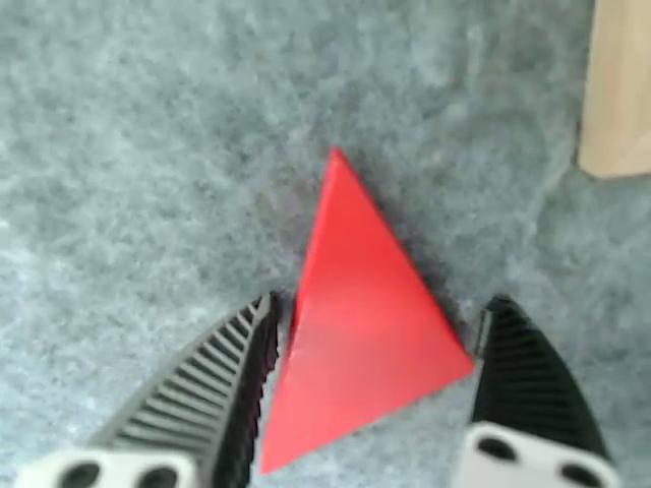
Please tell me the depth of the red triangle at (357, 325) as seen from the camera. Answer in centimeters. It's about 12 cm away.
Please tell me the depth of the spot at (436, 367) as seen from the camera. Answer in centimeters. It's about 12 cm away.
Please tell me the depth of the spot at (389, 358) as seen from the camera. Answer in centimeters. It's about 12 cm away.
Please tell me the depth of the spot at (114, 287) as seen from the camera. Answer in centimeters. It's about 12 cm away.
